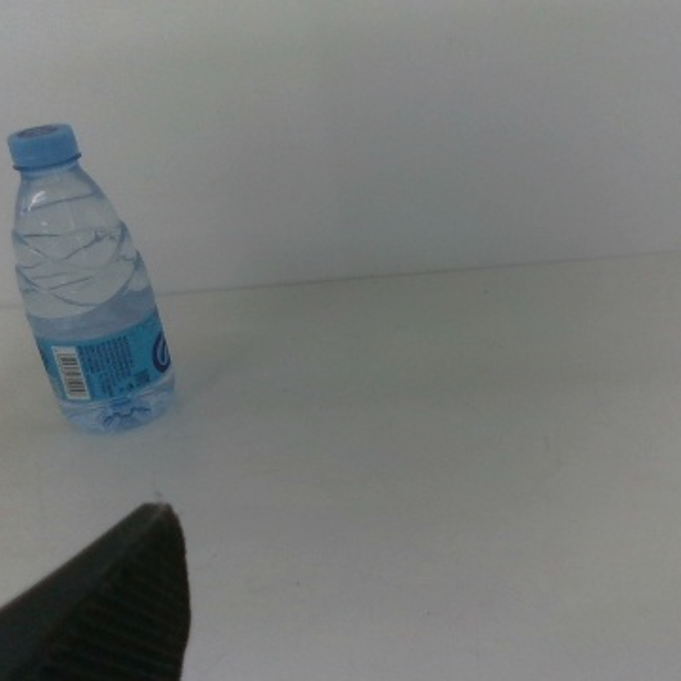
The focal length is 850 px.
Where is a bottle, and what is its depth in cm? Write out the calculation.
Location: (84, 275)
Opposite edges: (32, 129), (131, 427)
Apparent size = sqrt((131 - 32)^2 + (427 - 129)^2) = 314 px
Physical size: about 16.5 cm
Distance = focal length * physical size / apparent size = 850 * 16.5 / 314 = 44.7 cm
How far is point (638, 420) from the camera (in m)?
0.444
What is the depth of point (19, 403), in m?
0.523
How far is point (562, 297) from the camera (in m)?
0.585
